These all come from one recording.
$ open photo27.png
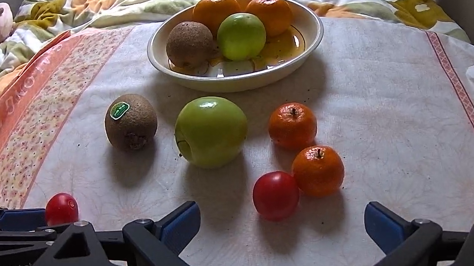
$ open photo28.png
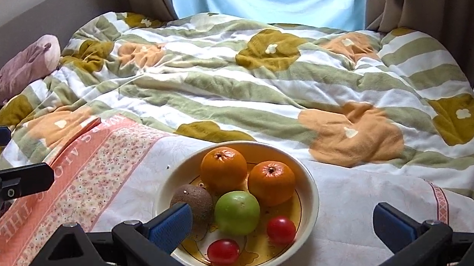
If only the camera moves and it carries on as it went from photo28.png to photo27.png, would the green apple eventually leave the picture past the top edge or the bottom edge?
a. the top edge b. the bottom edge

a

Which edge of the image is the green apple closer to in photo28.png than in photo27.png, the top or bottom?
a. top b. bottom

b

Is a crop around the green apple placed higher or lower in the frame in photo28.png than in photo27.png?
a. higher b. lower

b

